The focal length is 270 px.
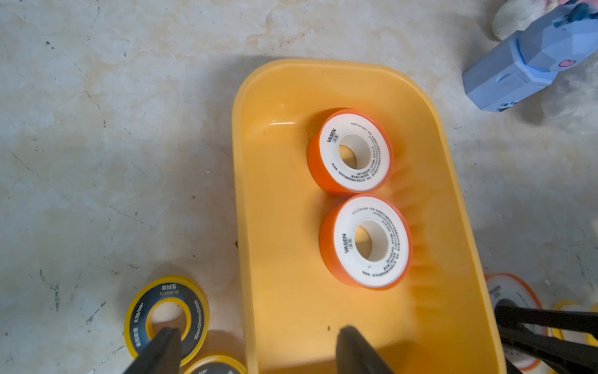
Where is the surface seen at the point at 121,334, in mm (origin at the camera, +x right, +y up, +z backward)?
(-124, -97, -170)

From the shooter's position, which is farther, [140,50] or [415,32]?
[415,32]

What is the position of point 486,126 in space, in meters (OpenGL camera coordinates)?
(0.215, 0.066, -0.340)

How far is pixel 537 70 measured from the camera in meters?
0.297

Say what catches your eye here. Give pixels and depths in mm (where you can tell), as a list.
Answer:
- black-and-yellow ring (142, 321)
- yellow-orange storage box (265, 180): 226 mm

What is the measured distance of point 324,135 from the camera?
227 millimetres

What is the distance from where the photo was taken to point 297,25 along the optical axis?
289mm

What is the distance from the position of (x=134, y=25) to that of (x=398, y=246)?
294mm

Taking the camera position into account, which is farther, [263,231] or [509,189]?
[509,189]

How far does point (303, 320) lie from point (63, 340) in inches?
6.57

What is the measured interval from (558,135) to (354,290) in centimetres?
34.3

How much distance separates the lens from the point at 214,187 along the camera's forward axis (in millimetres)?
216

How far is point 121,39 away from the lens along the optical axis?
0.728 ft

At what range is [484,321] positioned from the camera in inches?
7.23

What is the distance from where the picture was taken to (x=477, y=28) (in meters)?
0.384

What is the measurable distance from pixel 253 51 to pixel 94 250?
0.711 ft

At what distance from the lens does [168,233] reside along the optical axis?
0.642ft

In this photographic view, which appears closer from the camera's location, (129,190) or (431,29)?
(129,190)
